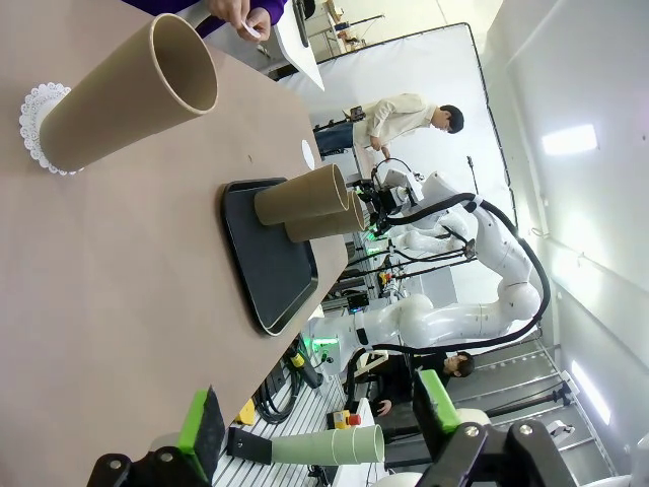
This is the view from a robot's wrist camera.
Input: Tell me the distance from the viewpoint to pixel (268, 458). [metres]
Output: 0.71
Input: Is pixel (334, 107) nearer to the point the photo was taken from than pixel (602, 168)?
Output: No
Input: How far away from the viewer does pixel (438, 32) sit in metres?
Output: 2.99
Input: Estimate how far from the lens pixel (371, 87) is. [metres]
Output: 3.19
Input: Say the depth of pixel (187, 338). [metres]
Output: 0.40
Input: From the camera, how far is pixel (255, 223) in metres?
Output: 0.65
